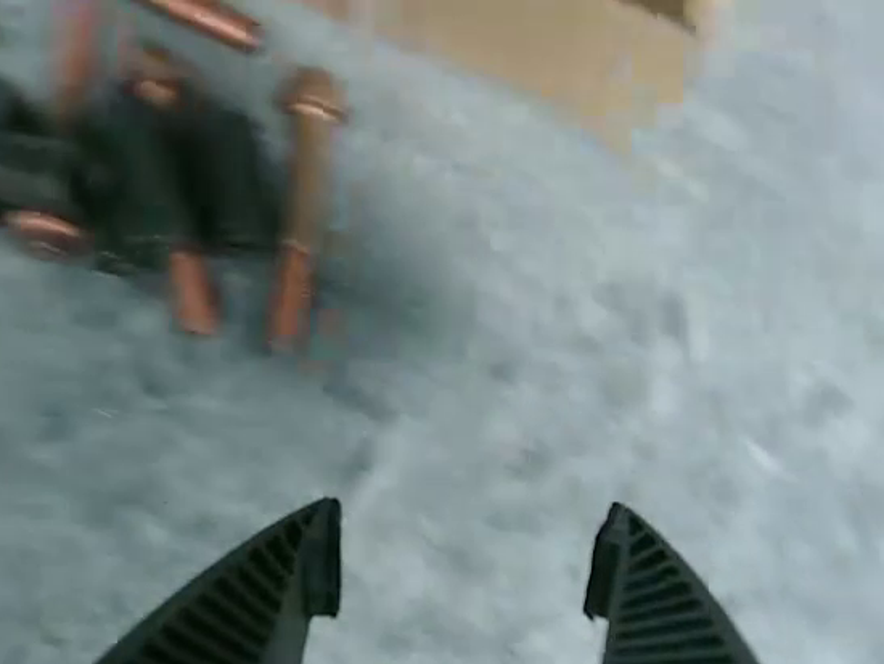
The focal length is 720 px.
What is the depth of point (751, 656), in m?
0.088
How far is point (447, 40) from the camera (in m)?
0.204
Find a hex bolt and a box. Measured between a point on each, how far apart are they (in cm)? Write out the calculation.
Hex bolt: pixel (315, 103), depth ≈ 19.2 cm
Box: pixel (611, 60), depth ≈ 18.1 cm
Gap across the image ≈ 7.5 cm
Depth gap = 19.2 - 18.1 = 1.1 cm
Total distance = √(gap across the image² + depth gap²) = √(7.5² + 1.1²) = 7.6 cm
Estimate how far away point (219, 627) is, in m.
0.094
